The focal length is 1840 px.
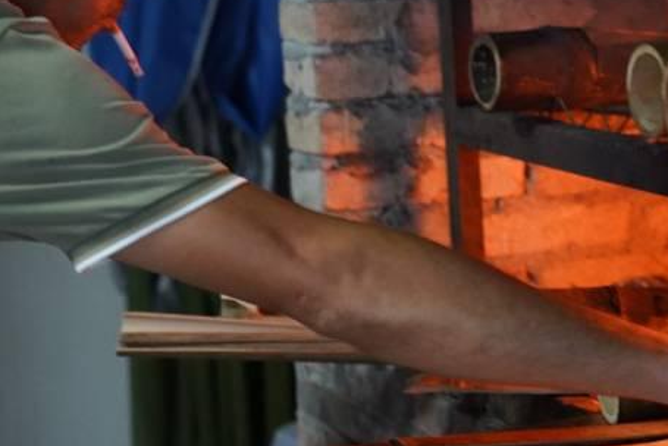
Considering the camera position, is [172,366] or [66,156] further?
[172,366]

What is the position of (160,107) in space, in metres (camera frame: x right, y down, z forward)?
(-0.43, -0.29, 4.62)

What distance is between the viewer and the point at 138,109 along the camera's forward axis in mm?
1979

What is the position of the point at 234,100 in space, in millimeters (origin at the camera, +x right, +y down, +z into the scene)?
(-254, -313, 4709)

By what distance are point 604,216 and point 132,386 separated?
6.55 feet

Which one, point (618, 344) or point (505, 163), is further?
point (505, 163)

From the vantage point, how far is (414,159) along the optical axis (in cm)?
345

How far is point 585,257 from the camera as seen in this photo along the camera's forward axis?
337 centimetres

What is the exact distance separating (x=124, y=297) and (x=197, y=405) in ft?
1.68

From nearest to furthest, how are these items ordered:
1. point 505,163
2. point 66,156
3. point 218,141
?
point 66,156, point 505,163, point 218,141

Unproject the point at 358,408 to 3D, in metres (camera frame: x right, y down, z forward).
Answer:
(0.05, 0.34, 3.42)

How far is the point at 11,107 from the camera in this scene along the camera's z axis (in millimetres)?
1917

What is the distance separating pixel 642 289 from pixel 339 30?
905 millimetres

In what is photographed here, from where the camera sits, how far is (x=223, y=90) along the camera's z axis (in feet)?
15.3

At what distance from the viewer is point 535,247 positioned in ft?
10.9

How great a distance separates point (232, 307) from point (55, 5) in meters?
0.60

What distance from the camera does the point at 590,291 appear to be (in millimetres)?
2682

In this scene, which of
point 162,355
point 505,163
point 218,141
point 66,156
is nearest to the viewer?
point 66,156

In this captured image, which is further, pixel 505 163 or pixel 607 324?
pixel 505 163

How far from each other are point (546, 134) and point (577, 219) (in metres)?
0.68

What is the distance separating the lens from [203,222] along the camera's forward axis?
1916mm

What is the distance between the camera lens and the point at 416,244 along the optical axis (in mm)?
2010

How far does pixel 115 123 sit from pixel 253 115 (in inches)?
109
